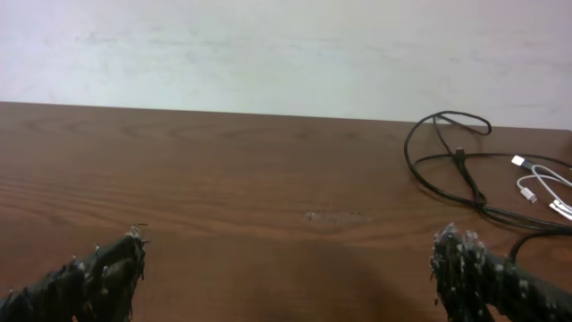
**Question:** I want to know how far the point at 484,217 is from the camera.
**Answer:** Approximately 36.2 centimeters.

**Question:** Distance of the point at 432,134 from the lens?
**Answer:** Approximately 56.0 centimeters.

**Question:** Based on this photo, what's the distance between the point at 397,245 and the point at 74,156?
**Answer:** Approximately 49.5 centimeters.

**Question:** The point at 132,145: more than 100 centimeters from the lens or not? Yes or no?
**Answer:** No.

